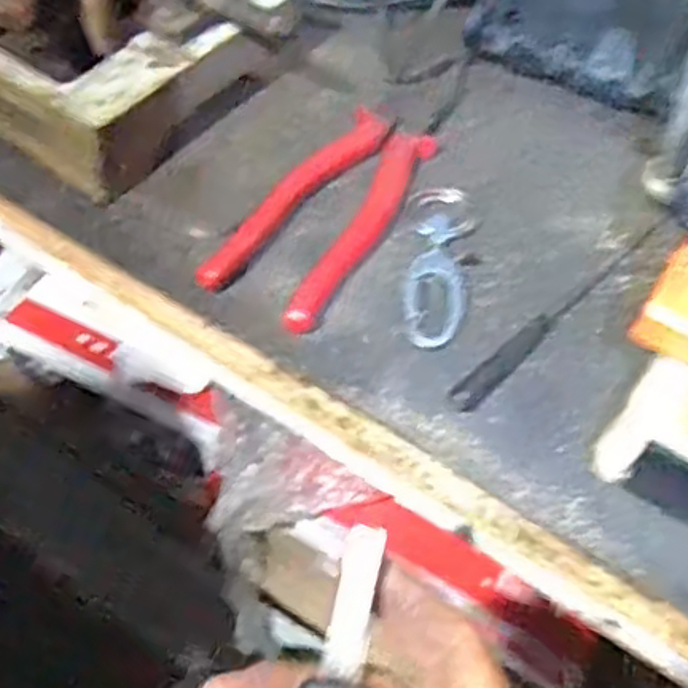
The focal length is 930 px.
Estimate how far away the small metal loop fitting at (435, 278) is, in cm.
40.4
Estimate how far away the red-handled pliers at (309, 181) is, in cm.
43.7
